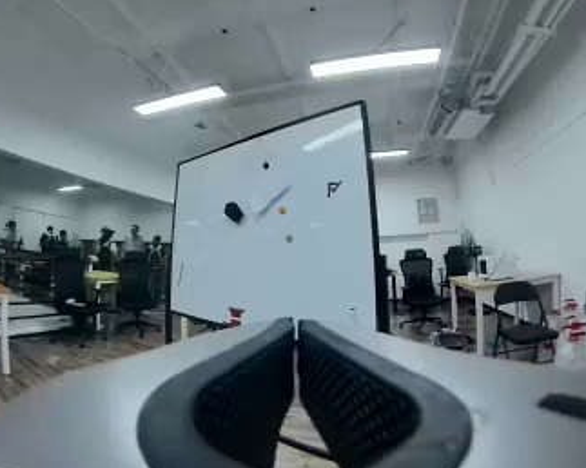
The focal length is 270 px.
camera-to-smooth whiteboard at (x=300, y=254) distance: 1.07 metres
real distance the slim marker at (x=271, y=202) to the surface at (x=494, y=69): 3.15 metres
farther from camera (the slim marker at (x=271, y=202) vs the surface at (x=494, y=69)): The surface at (x=494, y=69)
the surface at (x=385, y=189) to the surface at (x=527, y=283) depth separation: 3.68 metres
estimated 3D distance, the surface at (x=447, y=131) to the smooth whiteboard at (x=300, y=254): 3.95 metres
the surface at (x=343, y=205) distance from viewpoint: 0.97 metres
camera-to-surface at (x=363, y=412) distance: 0.08 metres
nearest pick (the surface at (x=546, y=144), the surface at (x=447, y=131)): The surface at (x=546, y=144)
